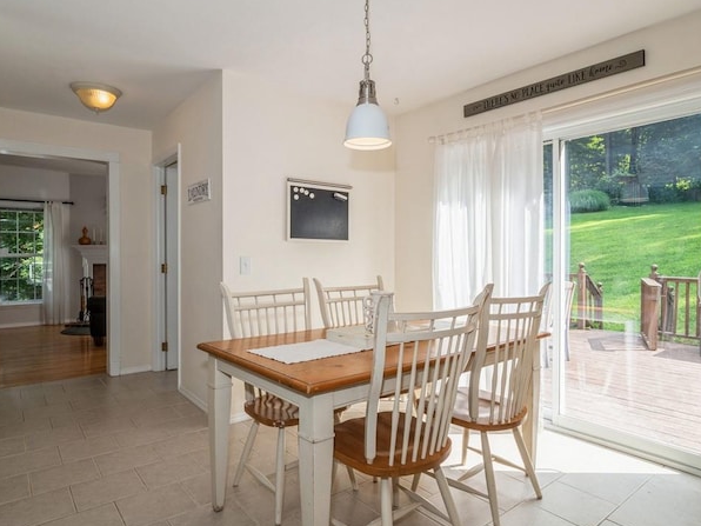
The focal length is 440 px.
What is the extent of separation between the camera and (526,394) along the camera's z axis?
2077 mm

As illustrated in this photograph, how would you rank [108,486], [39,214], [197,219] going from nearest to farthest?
[108,486] < [197,219] < [39,214]

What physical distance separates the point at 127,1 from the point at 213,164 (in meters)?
1.14

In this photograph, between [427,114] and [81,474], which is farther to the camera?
[427,114]

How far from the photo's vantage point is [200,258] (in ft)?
11.1

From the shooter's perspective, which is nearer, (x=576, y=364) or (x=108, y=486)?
(x=108, y=486)

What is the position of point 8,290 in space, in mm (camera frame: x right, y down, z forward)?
(-5384, 424, 6972)

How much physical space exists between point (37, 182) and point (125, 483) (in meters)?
6.48

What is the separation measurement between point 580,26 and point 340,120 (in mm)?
1867

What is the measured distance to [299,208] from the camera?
3401 millimetres

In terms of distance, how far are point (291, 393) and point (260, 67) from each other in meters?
2.36

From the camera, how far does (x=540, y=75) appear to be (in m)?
2.93

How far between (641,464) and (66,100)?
482cm

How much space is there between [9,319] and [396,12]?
7576 mm

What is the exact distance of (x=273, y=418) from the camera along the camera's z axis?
1.92 metres

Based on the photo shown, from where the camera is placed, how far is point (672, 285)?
251 centimetres

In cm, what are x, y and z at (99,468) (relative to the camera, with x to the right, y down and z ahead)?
(-138, 113, 243)

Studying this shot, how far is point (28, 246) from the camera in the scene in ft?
23.3

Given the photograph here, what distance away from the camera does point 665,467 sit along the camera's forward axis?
7.96 feet

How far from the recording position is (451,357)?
159cm

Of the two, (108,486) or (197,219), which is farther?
(197,219)

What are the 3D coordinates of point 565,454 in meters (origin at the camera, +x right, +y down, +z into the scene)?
(1.27, 1.13, 2.60)

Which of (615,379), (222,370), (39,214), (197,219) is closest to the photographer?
(222,370)
